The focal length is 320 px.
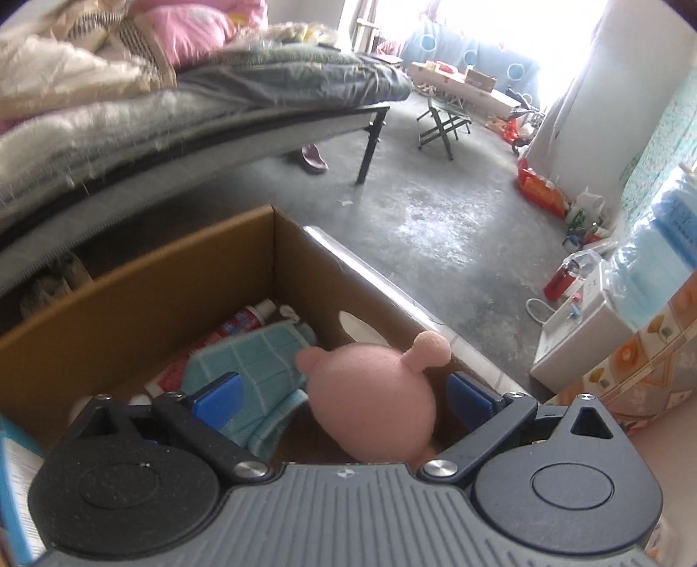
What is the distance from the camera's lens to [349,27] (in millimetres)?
2084

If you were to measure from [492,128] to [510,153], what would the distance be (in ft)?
1.89

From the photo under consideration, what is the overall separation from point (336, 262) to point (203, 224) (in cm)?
87.7

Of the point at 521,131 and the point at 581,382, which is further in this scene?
the point at 521,131

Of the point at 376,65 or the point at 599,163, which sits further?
the point at 599,163

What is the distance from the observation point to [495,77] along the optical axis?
254.2cm

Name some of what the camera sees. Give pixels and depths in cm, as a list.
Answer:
- pink plush toy [375,401]: 18.9 cm
- brown cardboard box [131,288]: 20.5 cm

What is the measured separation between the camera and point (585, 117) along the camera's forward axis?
1406 mm

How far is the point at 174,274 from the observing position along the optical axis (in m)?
0.23

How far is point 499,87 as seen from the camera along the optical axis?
8.241 feet

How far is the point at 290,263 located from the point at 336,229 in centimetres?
82.6

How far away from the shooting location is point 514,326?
979 mm

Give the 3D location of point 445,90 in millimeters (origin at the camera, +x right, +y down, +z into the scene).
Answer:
(666, -1401, 1809)

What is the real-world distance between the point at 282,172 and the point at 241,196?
25.5cm

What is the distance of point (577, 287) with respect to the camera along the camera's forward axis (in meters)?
1.00

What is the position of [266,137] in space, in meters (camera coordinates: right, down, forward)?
(-0.215, -0.428, 0.777)

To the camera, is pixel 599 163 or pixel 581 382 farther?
pixel 599 163

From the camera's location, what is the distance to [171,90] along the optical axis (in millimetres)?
437
